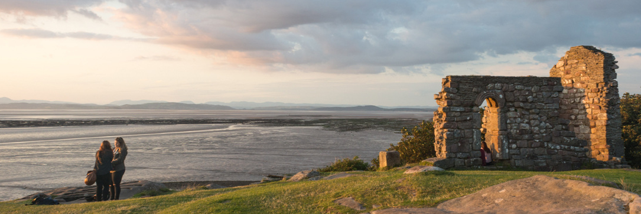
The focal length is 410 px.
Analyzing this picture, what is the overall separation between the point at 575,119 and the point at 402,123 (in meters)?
53.7

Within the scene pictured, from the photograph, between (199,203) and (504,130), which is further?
(504,130)

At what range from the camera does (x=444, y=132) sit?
1614cm

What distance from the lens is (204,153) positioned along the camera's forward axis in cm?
2930

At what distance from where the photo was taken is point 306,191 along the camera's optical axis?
33.8 feet

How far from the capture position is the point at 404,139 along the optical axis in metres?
20.6

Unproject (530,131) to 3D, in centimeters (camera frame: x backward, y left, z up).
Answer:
(-1667, -873, -102)

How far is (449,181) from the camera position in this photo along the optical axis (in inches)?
388

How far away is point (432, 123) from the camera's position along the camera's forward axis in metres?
20.4

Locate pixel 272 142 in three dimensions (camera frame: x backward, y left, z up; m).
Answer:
(-37.03, 4.20, -3.17)

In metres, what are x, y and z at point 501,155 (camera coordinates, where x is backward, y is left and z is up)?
(-16.64, -7.48, -2.01)

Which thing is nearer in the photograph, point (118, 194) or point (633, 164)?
point (118, 194)

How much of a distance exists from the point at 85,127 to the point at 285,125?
89.2 ft

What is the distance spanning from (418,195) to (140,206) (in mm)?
6644

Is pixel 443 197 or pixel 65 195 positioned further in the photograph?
pixel 65 195

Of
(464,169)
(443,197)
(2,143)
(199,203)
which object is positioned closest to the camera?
(443,197)

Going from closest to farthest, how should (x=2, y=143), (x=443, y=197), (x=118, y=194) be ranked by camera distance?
(x=443, y=197), (x=118, y=194), (x=2, y=143)

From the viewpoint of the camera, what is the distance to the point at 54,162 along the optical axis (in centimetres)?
2528

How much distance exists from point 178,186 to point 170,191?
7.22 feet

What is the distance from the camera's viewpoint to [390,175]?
12.4 m

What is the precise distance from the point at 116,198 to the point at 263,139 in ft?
89.7

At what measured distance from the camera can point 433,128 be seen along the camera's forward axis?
769 inches

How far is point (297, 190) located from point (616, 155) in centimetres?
1364
